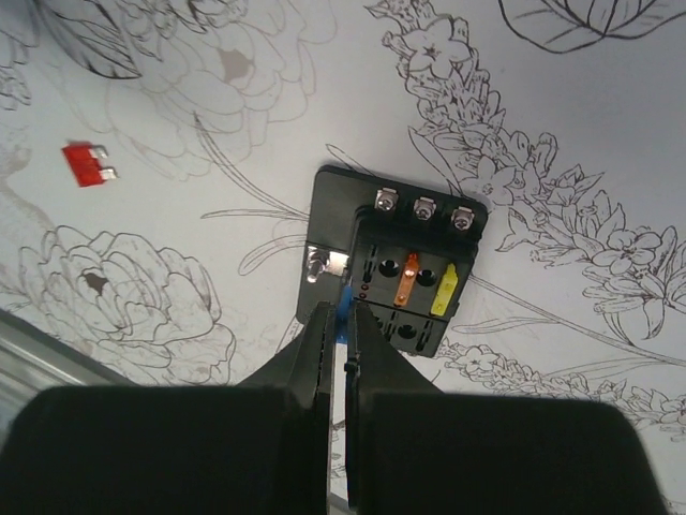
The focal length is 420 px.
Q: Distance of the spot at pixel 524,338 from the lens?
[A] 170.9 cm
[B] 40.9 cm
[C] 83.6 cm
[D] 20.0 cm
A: D
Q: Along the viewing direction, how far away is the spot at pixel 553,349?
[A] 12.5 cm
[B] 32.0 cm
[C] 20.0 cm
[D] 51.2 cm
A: C
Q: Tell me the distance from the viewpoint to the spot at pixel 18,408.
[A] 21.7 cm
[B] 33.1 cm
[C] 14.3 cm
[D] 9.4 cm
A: B
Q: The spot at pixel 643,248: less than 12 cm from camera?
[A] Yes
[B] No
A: B
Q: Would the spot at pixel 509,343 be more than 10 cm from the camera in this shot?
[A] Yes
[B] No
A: A
